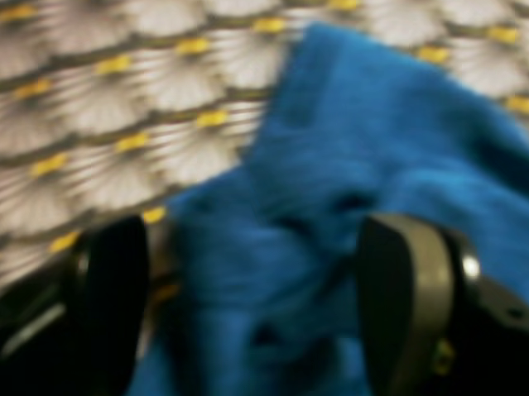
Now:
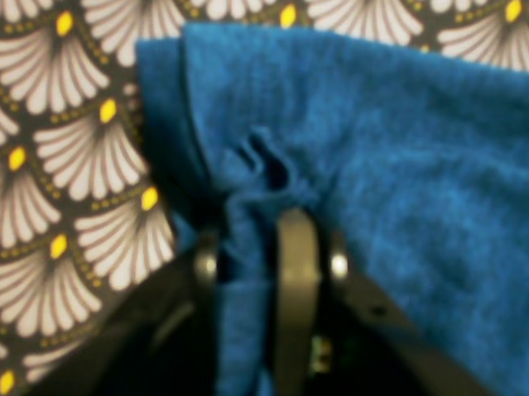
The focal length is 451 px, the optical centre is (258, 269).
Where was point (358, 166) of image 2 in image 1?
[387, 203]
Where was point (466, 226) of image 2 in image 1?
hidden
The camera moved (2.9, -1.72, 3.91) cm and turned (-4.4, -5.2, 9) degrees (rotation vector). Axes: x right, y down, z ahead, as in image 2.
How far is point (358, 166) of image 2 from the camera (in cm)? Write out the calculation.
Match in image 1: (387, 203)
Lens distortion: small
Without the rotation = (387, 203) rotated by (4.4, 5.2, -9) degrees = (420, 141)
Parallax in x = 420 - 358 = 62 px
Pixels from centre = 420 - 258 = 162 px
Depth = (focal length × move right - pixels from centre × move ahead) / parallax = (451 × 2.9 - 162 × 3.91) / 62 = (1307.9 - 633.42) / 62 = 674.48 / 62 = 10.9 cm
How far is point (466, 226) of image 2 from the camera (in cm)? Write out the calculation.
Match in image 1: hidden, so can't triangulate
Depth by eye ≈ 10.9 cm
